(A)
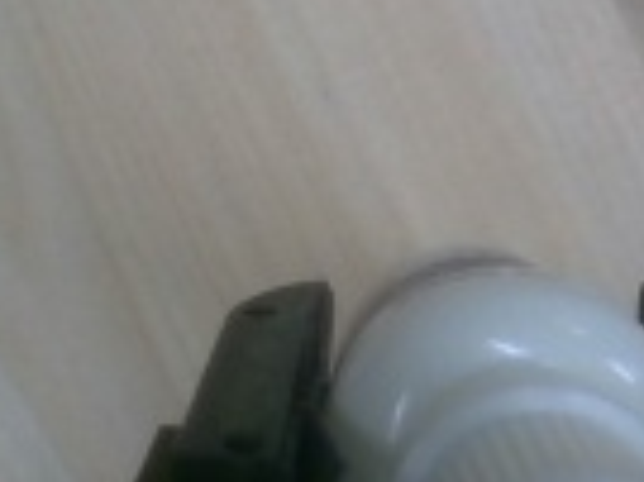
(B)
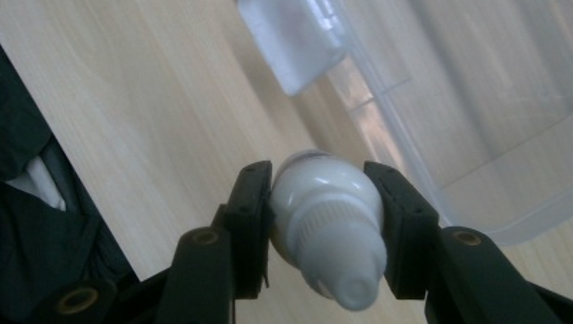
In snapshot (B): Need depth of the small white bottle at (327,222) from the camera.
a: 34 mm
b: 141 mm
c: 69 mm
c
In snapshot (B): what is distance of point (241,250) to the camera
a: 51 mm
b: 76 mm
b
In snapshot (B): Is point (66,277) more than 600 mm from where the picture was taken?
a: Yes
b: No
b
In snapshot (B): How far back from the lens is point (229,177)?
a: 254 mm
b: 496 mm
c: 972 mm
a
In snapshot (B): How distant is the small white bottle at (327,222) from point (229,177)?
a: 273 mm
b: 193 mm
b
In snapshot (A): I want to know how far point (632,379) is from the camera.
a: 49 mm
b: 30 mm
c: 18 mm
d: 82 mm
d
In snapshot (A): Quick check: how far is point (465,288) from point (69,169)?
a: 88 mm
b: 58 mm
a
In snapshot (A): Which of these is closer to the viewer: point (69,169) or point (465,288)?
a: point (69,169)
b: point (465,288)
b
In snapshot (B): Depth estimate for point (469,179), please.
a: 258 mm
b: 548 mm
a
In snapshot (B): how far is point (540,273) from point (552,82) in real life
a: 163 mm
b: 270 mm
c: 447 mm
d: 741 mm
a
